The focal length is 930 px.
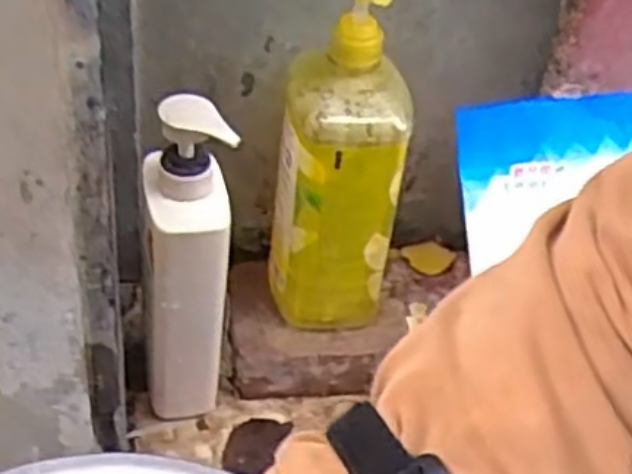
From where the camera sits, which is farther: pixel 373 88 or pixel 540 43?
pixel 540 43

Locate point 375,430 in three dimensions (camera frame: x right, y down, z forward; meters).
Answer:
(0.020, 0.065, 0.316)

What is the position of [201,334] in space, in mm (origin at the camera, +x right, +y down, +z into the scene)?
(-80, 68, 643)

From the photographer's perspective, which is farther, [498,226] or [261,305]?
[261,305]

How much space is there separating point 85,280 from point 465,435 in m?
0.278

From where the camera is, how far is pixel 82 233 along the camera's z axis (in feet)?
1.613

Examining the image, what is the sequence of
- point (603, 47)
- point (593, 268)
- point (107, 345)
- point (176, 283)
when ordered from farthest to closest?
point (603, 47)
point (176, 283)
point (107, 345)
point (593, 268)

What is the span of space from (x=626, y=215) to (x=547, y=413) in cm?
6.9

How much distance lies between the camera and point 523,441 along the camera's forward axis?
298mm

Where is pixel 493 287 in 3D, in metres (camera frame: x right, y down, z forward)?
(0.062, 0.018, 0.331)

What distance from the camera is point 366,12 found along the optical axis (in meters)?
0.608

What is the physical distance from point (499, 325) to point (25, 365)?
1.111ft

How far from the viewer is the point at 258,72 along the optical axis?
69.8cm

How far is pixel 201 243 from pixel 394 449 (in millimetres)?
301

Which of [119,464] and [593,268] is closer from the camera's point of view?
[593,268]

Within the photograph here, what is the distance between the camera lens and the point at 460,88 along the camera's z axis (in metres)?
0.739

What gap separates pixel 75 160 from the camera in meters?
0.458

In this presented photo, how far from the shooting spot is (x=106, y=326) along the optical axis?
538 mm

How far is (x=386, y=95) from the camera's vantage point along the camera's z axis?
0.621 m

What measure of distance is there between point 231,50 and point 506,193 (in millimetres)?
225

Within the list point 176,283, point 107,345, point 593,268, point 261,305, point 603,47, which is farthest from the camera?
point 261,305

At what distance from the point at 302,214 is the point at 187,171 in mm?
104

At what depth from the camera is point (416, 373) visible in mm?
313
